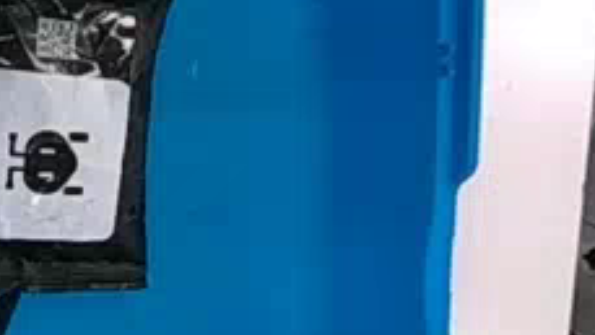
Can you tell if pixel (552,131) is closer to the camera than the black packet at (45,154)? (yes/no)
no
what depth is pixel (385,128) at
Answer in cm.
That's 25.8cm.
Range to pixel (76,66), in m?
I'd estimate 0.190m.
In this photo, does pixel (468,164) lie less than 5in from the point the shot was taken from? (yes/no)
no
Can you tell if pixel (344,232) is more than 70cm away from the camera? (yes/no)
no
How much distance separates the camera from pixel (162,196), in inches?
Its depth is about 9.9in.
